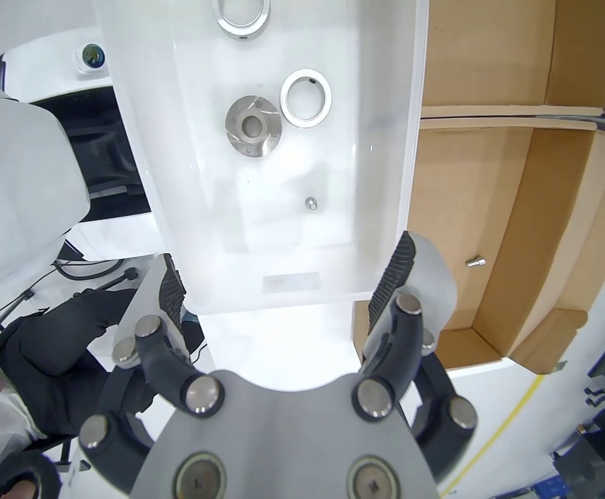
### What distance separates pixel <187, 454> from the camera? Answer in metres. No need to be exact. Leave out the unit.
0.05

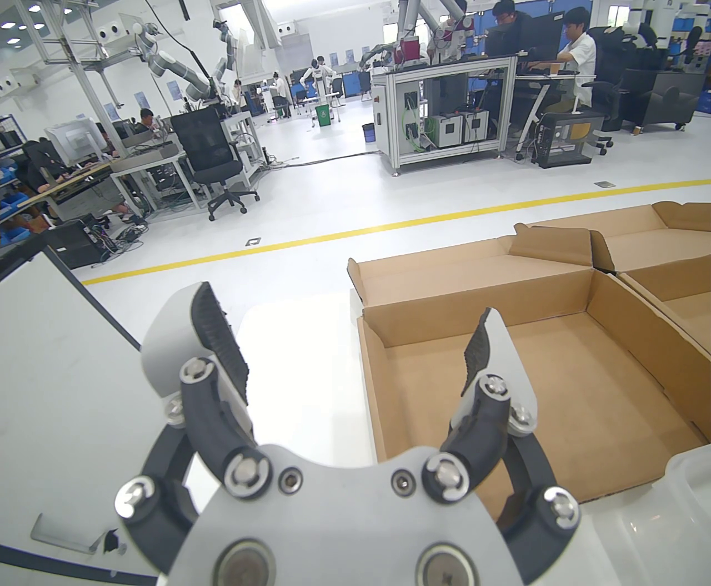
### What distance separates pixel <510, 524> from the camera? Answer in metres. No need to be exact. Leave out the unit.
0.06

